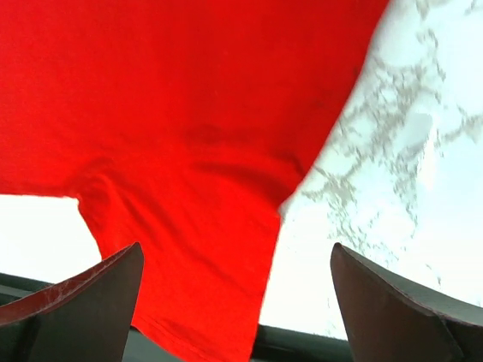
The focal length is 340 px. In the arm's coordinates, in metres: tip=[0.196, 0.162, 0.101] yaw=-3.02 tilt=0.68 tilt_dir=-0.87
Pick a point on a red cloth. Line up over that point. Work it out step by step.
Red cloth: at (179, 115)
Spot straight below the gripper: (290, 197)
Offset right in the picture ~ -0.084 m
Offset up in the picture ~ 0.054 m
Picture right, in the arm's axes = (cos(yaw), sin(yaw)) = (cos(-3.02), sin(-3.02)) = (-0.993, -0.121)
Picture up, in the arm's axes = (-sin(yaw), cos(yaw)) = (0.121, -0.993)
Move = offset right * picture right + offset up * picture up = -0.084 * (-0.993, -0.121) + 0.054 * (0.121, -0.993) = (0.090, -0.043) m
Target = tip + move = (0.196, 0.162) + (0.090, -0.043) = (0.286, 0.119) m
Distance to move = sqrt(0.090**2 + (-0.043)**2) = 0.100 m
Lined up to begin with (within 0.02 m)? 0.100 >= 0.02, so no
